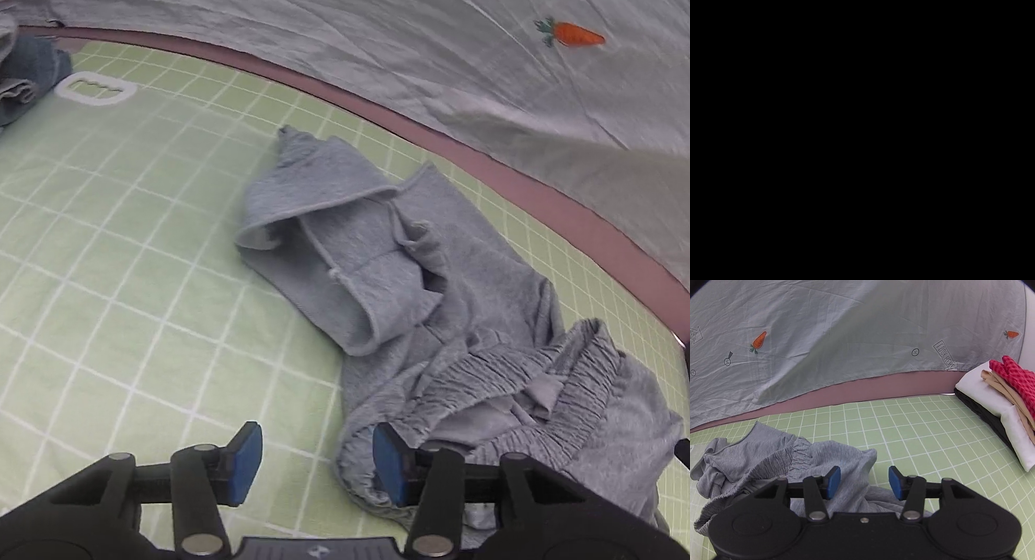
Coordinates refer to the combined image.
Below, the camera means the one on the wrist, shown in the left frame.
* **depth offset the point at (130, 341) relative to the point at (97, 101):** -95 millimetres
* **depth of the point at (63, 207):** 235 millimetres
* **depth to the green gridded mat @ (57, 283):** 206 millimetres
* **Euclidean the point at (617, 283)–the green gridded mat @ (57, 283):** 682 millimetres
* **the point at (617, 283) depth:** 505 millimetres
